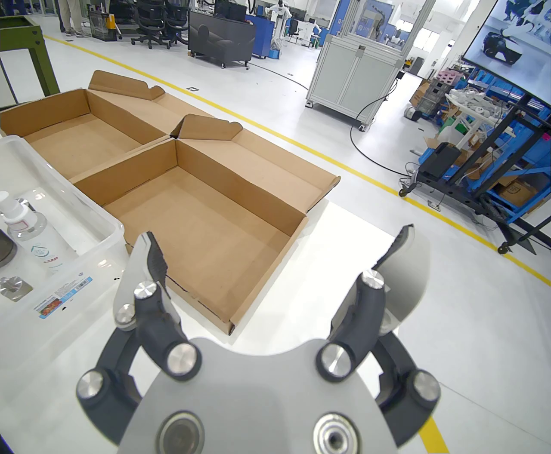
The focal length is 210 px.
For this image, determine the depth of the bin seen at column 86, row 207.
(1) 26.4 centimeters (2) 12.2 centimeters (3) 56.9 centimeters (4) 5.7 centimeters
1
How far apart are the bin seen at column 86, row 207 and pixel column 477, row 316 in real space, point to point?
(1) 91.3 centimeters (2) 45.6 centimeters (3) 365.4 centimeters (4) 182.7 centimeters
4
Guess how far pixel column 235, row 200 is from the lens.
(1) 117.0 centimeters (2) 71.9 centimeters (3) 44.1 centimeters (4) 27.1 centimeters
3
Is pixel column 66, row 187 less than 17 centimeters out from the lens?
(1) Yes (2) No
2
Distance from pixel column 435, row 296 to pixel column 344, row 164?
(1) 192.2 centimeters (2) 129.5 centimeters
2
the depth at pixel column 477, row 316?
(1) 112.1 centimeters (2) 242.8 centimeters
1
Between pixel column 344, row 164 and pixel column 429, row 122, which is at greater depth?
(1) pixel column 429, row 122 (2) pixel column 344, row 164
1
Straight-line distance, pixel column 429, row 122 to pixel column 66, row 187?
(1) 872.7 centimeters (2) 306.6 centimeters (3) 1472.4 centimeters (4) 517.3 centimeters
4
